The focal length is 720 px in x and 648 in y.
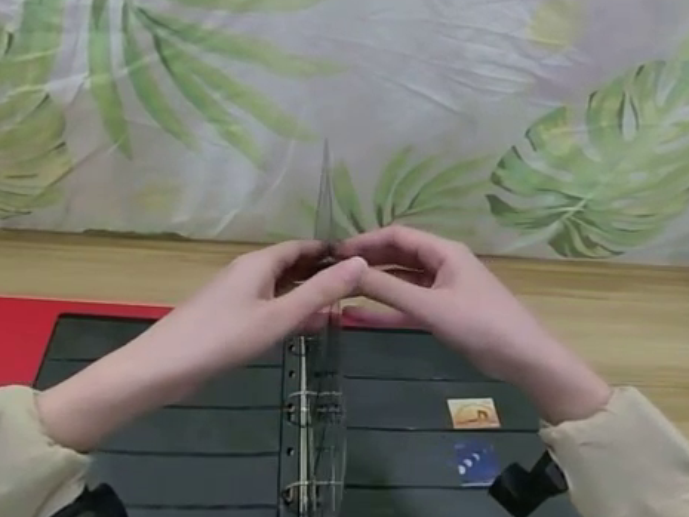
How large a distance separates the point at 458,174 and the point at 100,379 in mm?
452

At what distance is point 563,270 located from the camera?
2.755 feet

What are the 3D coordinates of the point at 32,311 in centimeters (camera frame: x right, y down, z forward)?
(-27.1, 4.9, 64.0)

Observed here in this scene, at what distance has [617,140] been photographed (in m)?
0.69

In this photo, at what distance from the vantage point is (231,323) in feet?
1.17

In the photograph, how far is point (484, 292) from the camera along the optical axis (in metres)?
0.42

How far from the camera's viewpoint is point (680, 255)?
0.81 m

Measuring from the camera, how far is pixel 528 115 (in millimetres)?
652

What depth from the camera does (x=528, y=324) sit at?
404 millimetres

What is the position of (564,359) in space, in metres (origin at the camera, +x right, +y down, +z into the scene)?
(0.118, 0.059, 0.395)

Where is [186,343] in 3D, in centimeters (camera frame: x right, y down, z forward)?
(-7.4, 4.4, 35.0)

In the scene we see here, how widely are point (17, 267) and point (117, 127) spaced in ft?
0.65

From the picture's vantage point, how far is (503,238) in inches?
29.85

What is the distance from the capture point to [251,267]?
383 mm

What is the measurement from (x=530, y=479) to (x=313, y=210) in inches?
15.18
